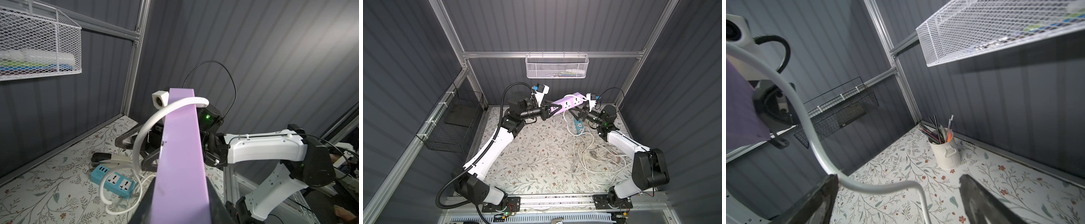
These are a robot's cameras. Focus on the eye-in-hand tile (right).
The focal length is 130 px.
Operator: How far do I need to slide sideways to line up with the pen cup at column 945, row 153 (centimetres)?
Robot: right 15.3cm
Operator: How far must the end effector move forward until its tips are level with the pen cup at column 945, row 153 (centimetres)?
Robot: 26.0cm
